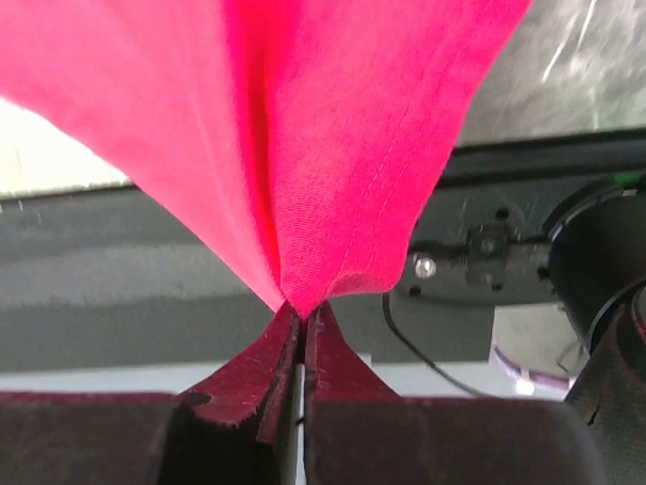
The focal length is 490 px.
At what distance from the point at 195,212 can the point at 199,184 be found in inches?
0.55

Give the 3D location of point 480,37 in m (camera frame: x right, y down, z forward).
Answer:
(0.057, -0.074, 0.176)

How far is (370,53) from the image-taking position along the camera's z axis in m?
0.18

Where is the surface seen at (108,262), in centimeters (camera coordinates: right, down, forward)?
(-11.5, 1.1, 25.9)

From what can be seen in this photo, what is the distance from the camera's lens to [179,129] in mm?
199

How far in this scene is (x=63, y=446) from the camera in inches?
1.23

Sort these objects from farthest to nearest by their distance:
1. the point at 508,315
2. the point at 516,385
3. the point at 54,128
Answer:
the point at 516,385, the point at 508,315, the point at 54,128

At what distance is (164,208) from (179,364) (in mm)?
109

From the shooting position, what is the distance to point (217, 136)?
0.19 metres

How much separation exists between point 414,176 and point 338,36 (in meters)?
0.06

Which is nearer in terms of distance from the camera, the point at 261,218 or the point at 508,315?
the point at 261,218

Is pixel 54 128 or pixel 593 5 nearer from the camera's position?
pixel 593 5

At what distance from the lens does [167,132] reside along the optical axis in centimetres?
20.1

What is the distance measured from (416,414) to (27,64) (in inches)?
8.84

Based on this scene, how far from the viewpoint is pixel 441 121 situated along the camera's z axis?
0.621 ft

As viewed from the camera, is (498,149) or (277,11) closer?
(277,11)

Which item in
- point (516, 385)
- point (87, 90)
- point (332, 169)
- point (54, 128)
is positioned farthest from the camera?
point (516, 385)

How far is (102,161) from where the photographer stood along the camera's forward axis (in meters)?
0.23

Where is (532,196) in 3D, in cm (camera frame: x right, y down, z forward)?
(9.2, -2.0, 21.2)

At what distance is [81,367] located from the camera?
0.30m

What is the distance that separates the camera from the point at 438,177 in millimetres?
218

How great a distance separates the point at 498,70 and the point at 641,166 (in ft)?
0.24

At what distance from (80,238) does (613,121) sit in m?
0.26
